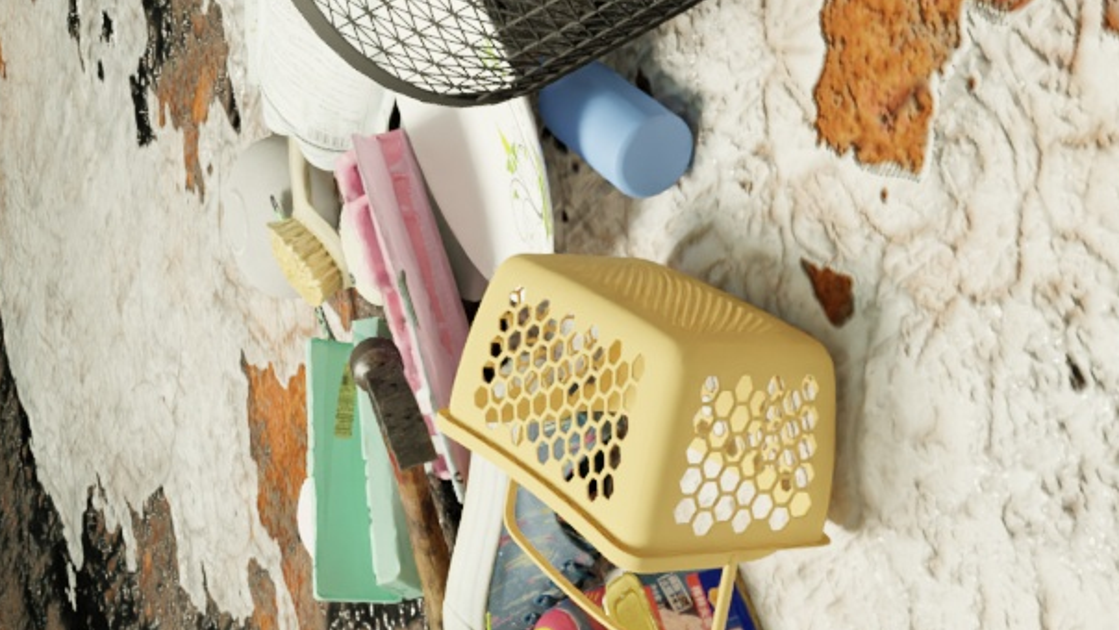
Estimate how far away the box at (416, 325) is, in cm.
108.1
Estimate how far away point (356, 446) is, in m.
1.14
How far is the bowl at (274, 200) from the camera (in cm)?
136.3
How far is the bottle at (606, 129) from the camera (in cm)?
91.9
